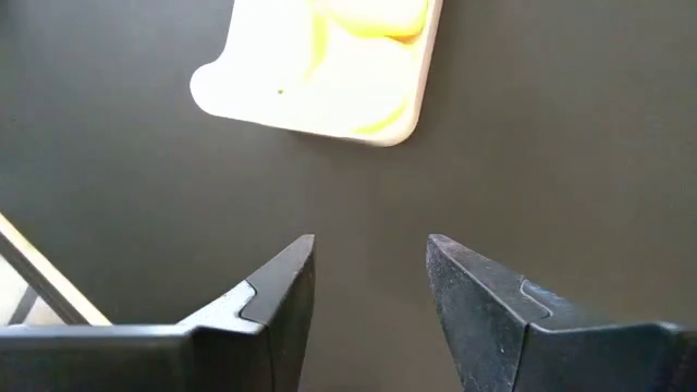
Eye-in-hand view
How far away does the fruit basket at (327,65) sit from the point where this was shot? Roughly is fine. Around 25 cm.
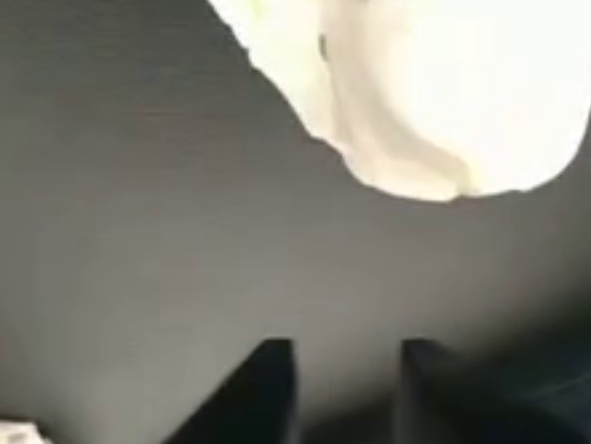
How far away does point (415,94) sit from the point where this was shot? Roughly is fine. Around 7 cm.
